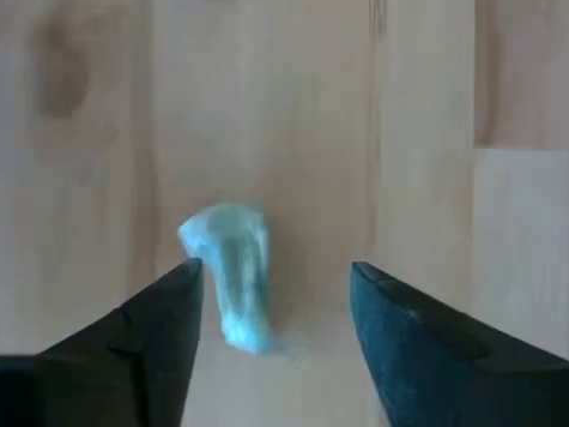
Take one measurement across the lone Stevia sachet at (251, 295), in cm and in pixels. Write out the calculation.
Physical span ≈ 5.4 cm
Endpoints: (211, 206), (275, 346)
Span in pixels = √((275 − 211)² + (346 − 206)²) = 154 px
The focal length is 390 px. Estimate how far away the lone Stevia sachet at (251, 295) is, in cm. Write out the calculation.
Depth = focal length × physical span ÷ span in pixels = 390 × 5.4 ÷ 154 = 13.7 cm
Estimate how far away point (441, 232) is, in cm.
14.5
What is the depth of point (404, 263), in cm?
14.4
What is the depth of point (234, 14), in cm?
13.4
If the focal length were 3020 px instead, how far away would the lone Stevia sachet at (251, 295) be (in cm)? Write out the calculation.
Depth = focal length × physical span ÷ span in pixels = 3020 × 5.4 ÷ 154 = 105.9 cm
